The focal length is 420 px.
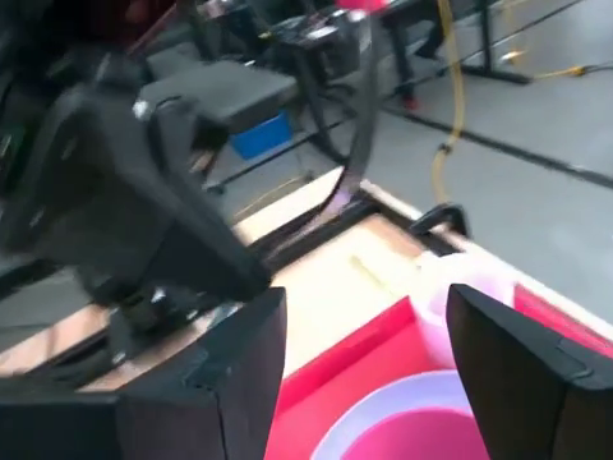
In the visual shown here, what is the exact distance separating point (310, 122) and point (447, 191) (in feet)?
5.147

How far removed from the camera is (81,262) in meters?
0.142

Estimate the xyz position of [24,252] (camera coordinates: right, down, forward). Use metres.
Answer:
(-0.091, 0.007, 0.137)

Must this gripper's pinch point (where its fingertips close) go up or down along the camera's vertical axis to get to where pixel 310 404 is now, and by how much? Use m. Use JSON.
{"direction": "down", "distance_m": 0.163}

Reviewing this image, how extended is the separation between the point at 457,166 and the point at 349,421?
2213 millimetres

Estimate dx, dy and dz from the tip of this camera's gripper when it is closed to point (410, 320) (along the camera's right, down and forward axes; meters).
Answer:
(0.104, 0.085, 0.362)

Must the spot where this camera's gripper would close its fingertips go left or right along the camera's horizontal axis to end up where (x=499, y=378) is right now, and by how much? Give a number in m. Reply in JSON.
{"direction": "right", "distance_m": 0.021}

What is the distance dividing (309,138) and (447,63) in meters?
1.604

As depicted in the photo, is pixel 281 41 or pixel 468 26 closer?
pixel 281 41

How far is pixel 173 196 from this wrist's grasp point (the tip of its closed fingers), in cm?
7.5

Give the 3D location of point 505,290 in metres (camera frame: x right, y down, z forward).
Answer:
(0.174, 0.053, 0.355)

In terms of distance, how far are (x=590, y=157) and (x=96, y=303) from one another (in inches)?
90.65

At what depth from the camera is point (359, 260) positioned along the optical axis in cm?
59.1

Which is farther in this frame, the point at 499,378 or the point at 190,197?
the point at 190,197

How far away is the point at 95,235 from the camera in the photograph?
142 millimetres

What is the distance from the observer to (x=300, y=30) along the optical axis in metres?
2.654

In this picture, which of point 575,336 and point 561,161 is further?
point 561,161

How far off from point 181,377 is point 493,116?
9.948ft

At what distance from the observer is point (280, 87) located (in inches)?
37.11

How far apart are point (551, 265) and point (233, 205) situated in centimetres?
188.8

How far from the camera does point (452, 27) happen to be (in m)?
3.700

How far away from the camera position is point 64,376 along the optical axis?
557mm

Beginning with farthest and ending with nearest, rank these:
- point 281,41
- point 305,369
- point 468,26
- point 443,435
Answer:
point 468,26, point 281,41, point 305,369, point 443,435

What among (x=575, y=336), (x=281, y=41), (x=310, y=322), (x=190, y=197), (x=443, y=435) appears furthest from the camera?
(x=281, y=41)

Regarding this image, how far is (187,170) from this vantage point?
0.159m

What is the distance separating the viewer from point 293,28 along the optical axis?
9.041 ft

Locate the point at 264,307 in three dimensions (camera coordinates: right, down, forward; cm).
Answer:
(-0.9, 1.7, 9.2)
